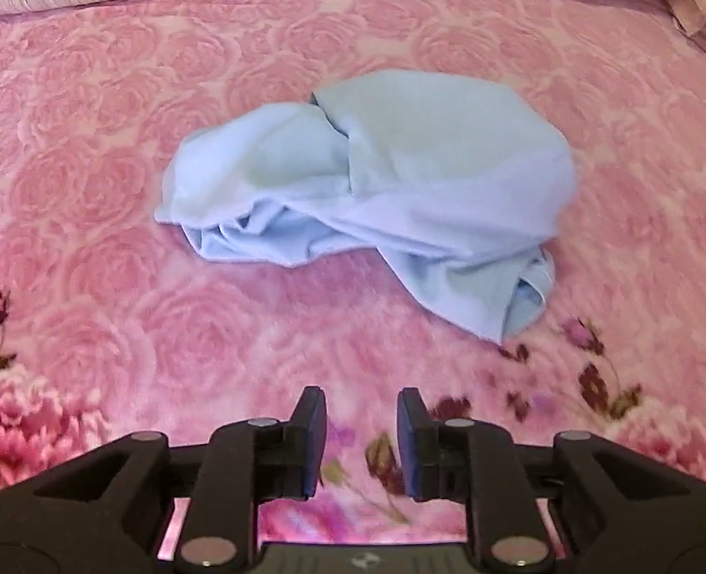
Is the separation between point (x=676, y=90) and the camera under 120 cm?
Yep
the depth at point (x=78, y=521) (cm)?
About 6.4 cm
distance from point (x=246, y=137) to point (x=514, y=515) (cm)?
About 42.1 cm
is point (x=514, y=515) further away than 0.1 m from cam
Nope
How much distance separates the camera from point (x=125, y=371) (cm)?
About 47.7 cm
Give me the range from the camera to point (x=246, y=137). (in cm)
About 44.2 cm
